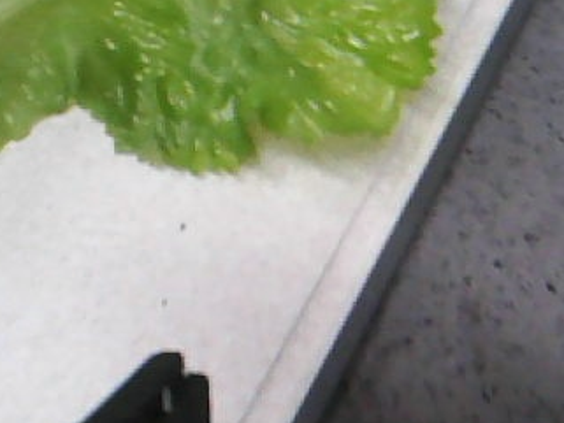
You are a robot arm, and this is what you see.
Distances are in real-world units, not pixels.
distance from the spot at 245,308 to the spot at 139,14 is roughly 8 cm
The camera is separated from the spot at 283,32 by 22 cm.
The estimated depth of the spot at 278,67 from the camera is 22 cm.
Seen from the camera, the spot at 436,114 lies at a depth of 24 cm.
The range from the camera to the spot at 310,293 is 22 cm.
